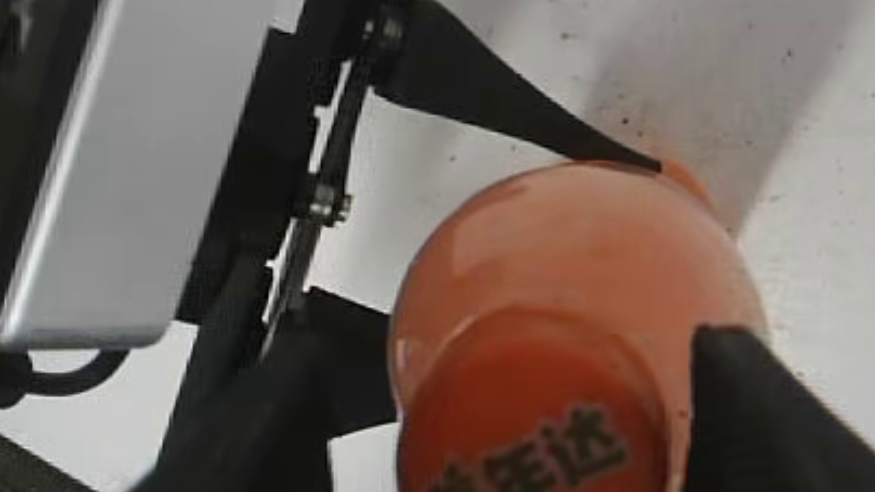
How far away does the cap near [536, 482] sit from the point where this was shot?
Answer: Roughly 109 mm.
